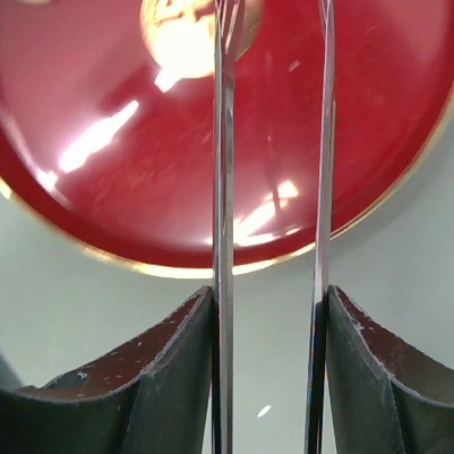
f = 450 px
From the camera's view, if the gripper moved a little rightward, would the space between it and the gold emblem at (179, 9) get larger or smaller?

larger

If only the left half of the picture were kept, would the part of the plate at (78, 92) be cropped out?

no

Which border of the frame, right or left, lies nearest the plate at (78, 92)?

left

In the camera's view, would moving the gripper a little to the right bring it sideways nearer to the gold emblem at (179, 9)?

no

